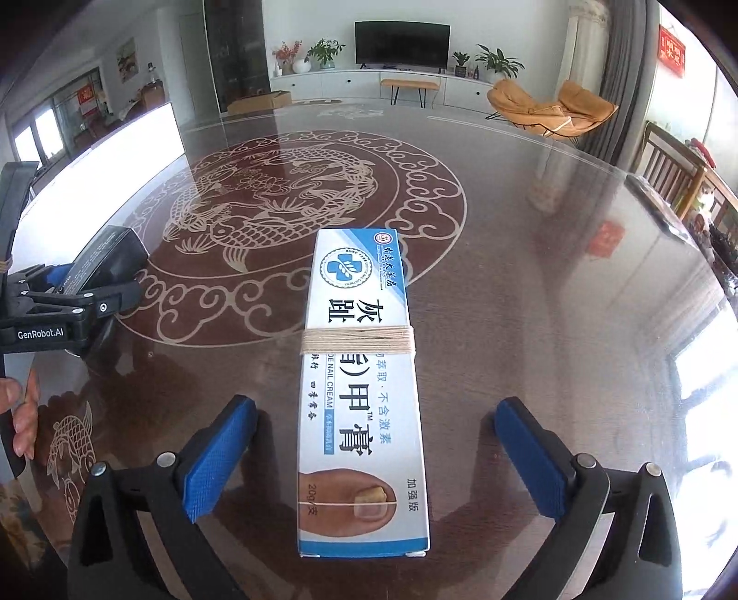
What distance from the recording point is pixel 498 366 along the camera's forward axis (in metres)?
0.127

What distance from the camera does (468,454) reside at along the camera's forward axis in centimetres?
10.3

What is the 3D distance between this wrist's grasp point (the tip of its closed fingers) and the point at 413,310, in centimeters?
4.8

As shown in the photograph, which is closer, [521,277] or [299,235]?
[521,277]

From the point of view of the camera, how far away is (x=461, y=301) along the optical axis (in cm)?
15.0

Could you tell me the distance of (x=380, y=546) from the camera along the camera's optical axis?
64mm

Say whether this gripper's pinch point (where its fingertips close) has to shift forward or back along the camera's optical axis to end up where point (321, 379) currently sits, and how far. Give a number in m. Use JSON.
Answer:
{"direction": "back", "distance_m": 0.033}

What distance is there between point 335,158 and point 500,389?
26.4cm

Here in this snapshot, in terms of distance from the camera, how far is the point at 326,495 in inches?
2.92

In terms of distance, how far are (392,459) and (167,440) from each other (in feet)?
0.359

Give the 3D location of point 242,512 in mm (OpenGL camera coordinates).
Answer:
(-54, -80, -87)

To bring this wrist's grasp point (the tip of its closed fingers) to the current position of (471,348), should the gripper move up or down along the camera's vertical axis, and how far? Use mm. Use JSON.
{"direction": "up", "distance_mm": 21}

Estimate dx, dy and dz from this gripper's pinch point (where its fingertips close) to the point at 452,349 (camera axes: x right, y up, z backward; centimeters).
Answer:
(3.7, 2.1, -0.4)

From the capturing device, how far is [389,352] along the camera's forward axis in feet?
0.337

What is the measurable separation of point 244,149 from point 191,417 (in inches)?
13.59

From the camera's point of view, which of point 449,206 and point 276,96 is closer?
point 449,206

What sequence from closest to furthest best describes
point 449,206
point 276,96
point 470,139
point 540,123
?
point 449,206 < point 470,139 < point 540,123 < point 276,96

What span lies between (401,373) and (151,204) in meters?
0.342

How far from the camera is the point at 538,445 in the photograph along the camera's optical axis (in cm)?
7.4

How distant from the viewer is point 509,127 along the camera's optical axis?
38.8cm

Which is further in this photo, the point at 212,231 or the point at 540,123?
the point at 540,123

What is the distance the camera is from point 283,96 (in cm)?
209.2

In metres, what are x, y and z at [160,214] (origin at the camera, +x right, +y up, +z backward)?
(-0.224, 0.107, -0.221)

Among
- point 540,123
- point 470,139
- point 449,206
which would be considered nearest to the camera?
point 449,206

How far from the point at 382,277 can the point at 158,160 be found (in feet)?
1.432

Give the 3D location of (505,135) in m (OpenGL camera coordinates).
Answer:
(0.209, 0.289, -0.349)

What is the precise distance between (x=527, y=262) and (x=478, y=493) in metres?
0.146
